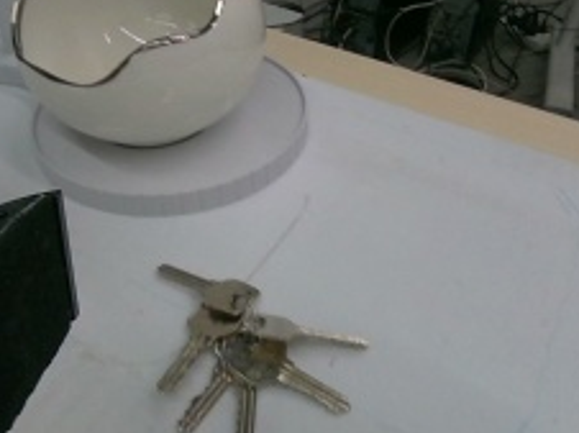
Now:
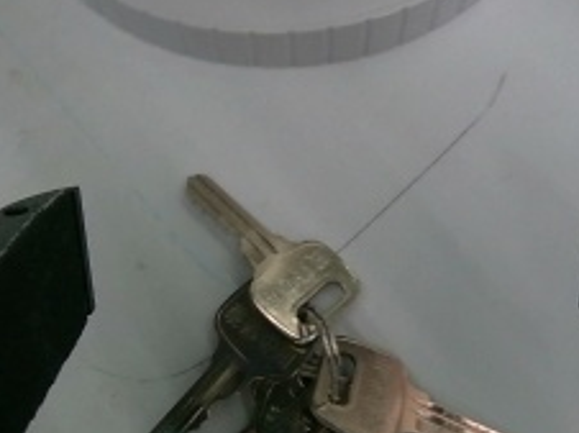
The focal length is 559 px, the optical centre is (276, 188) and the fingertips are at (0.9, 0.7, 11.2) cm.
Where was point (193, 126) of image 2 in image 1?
[154, 245]
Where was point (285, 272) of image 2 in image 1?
[220, 291]
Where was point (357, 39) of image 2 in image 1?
[232, 190]
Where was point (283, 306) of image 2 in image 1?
[222, 301]
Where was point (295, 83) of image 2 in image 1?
[205, 217]
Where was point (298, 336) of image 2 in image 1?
[233, 311]
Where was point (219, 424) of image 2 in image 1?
[200, 370]
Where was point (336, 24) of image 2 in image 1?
[220, 183]
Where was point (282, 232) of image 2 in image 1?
[214, 279]
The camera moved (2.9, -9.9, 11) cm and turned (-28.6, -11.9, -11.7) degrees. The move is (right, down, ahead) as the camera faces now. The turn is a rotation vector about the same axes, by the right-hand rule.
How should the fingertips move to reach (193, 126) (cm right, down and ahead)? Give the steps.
Same point in image 1: (154, 245)
Lens distortion: small
With the camera's turn undone = (154, 245) rotated by (28.6, 11.9, 11.7) degrees = (289, -60)
Disparity in y = -60 - 126 = -186 px
Pixels from centre = -60 - 188 = -248 px
Depth = (focal length · move down - pixels from centre · move ahead) / disparity = (559 · (-9.9) - (-248) · 11) / (-186) = (-5534.1 - (-2728)) / (-186) = -2806.1 / (-186) = 15.1 cm
Right of the camera = (x - centre x) · depth / focal length = (193 - 276) · 15.1 / 559 = -2.2 cm
Down from the camera = (y - centre y) · depth / focal length = (126 - 188) · 15.1 / 559 = -1.7 cm
Offset = (right, down, depth) - fingertips = (-2.2, -1.7, 15.1) - (0.9, 0.7, 11.2) = (-3.1, -2.4, 3.9) cm
Would closing now pinch that exact spot? no
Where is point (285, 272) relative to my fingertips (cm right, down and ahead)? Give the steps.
Same point in image 1: (220, 291)
Lens distortion: small
With the camera's turn undone = (220, 291) rotated by (28.6, 11.9, 11.7) degrees = (348, 4)
Disparity in y = 4 - 272 = -268 px
Pixels from centre = 4 - 188 = -184 px
Depth = (focal length · move down - pixels from centre · move ahead) / disparity = (559 · (-9.9) - (-184) · 11) / (-268) = (-5534.1 - (-2024)) / (-268) = -3510.1 / (-268) = 13.1 cm
Right of the camera = (x - centre x) · depth / focal length = (285 - 276) · 13.1 / 559 = 0.2 cm
Down from the camera = (y - centre y) · depth / focal length = (272 - 188) · 13.1 / 559 = 2.0 cm
Offset = (right, down, depth) - fingertips = (0.2, 2.0, 13.1) - (0.9, 0.7, 11.2) = (-0.7, 1.3, 1.9) cm
Would closing now pinch that exact spot? no
